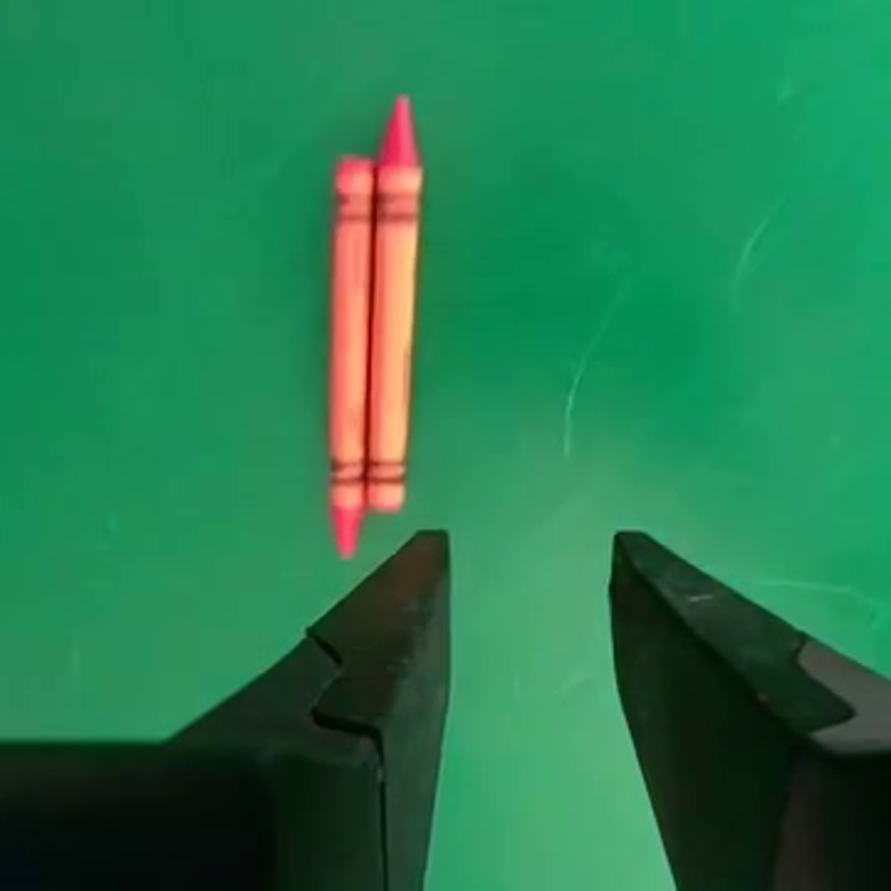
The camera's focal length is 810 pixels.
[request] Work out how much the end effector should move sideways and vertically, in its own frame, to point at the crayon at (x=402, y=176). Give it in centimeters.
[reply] Left 2.5 centimeters, then up 4.8 centimeters
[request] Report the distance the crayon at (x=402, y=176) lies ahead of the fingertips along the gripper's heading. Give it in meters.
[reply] 0.086 meters
